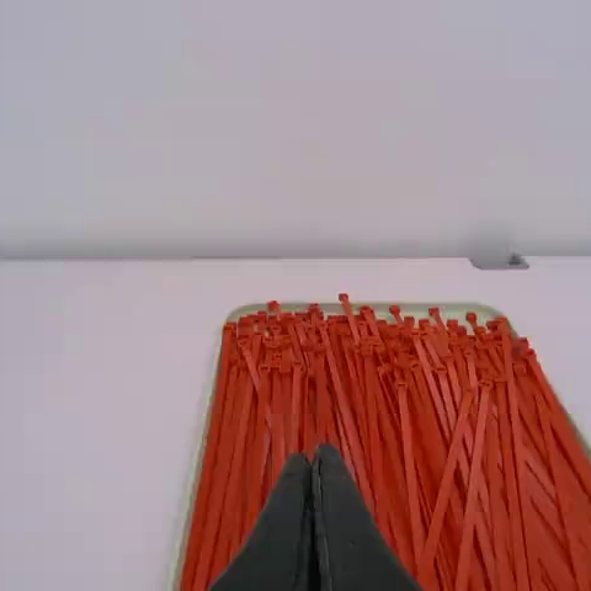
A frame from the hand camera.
What direction, left or right, puts the gripper in line with the tray at pixel (200, 456)?
Answer: left
Along the direction of approach, how far does the tray at pixel (200, 456) lie ahead of the tips? Round it.
Answer: 17 centimetres
